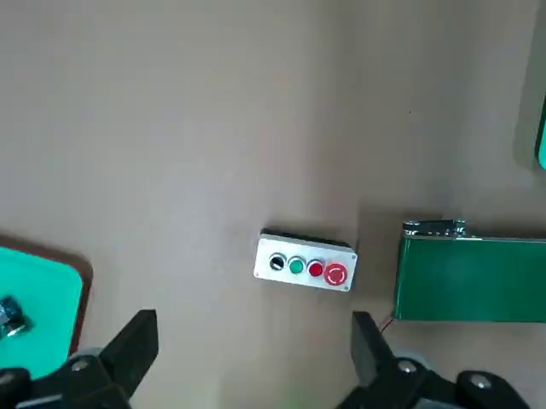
**Question:** distance from camera to the box at column 306, row 262?
**Answer:** 562 millimetres

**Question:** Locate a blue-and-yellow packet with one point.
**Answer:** not visible

**Question:** The spot at column 56, row 299 is how far from the camera?
**Answer:** 629 millimetres

**Question:** Determine whether the spot at column 43, row 283 is positioned at a distance of less than 900 millimetres from the camera.
**Answer:** yes

